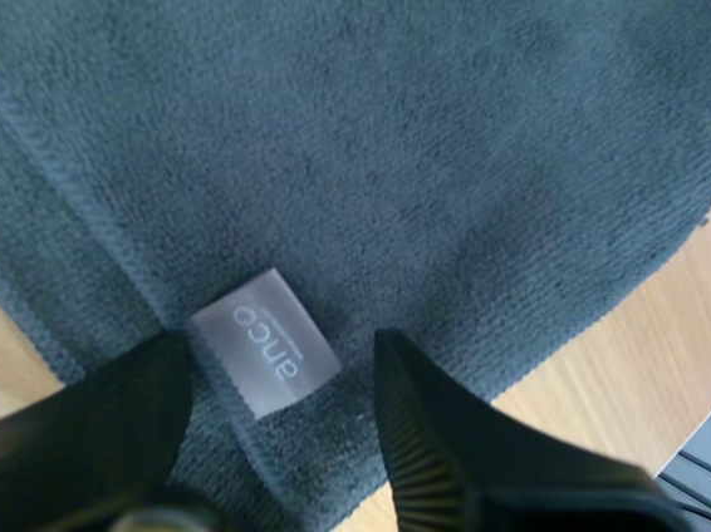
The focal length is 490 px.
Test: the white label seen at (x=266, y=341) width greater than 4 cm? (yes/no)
No
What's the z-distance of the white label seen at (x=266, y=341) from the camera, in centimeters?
10.1
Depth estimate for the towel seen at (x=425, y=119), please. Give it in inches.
4.5
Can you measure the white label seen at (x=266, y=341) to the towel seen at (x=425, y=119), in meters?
0.062
